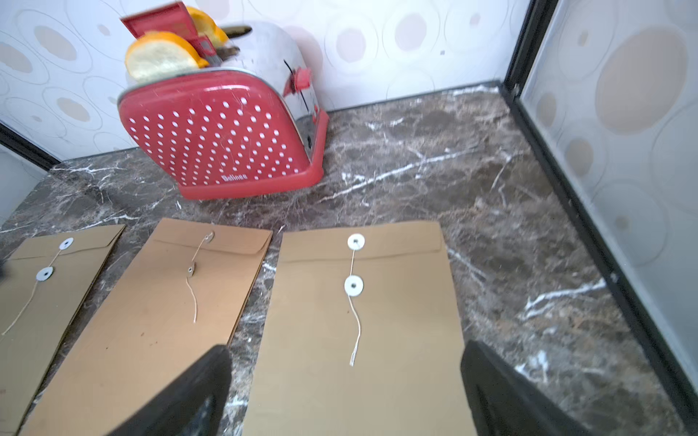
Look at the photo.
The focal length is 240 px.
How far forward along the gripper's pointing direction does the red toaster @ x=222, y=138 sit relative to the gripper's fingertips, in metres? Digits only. 0.288
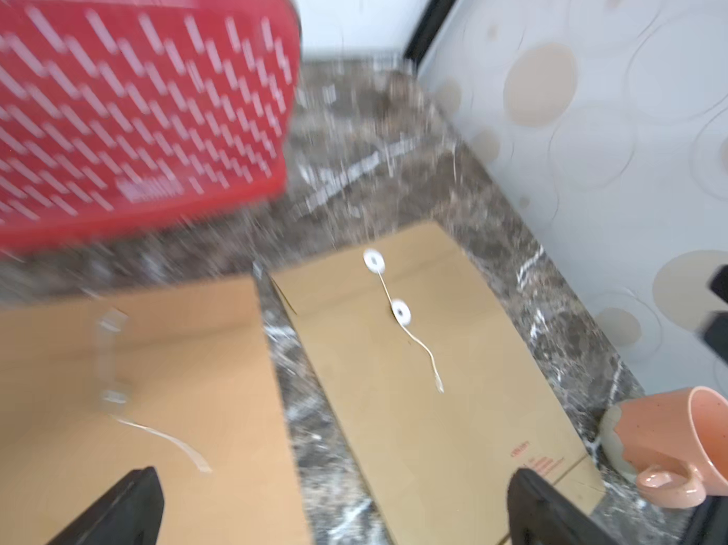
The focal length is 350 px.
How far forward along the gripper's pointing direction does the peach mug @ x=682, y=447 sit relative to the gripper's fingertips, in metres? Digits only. 0.164
